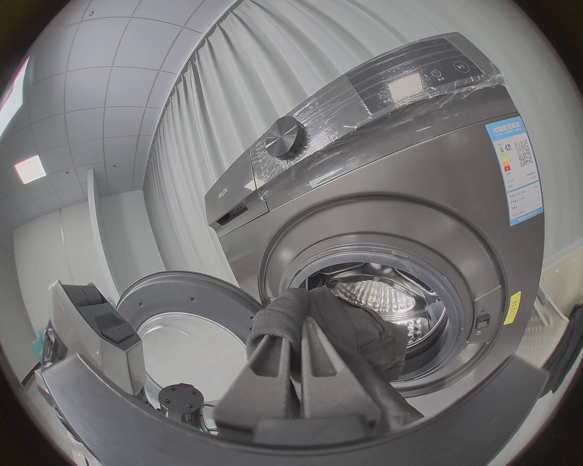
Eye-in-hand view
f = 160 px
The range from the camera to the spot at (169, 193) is 6.0 ft.
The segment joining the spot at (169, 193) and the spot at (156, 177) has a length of 2.8 ft.
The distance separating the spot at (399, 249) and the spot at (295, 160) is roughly 0.6 ft.
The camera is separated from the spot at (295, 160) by 0.6 ft.
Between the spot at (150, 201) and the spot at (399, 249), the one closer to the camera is the spot at (399, 249).
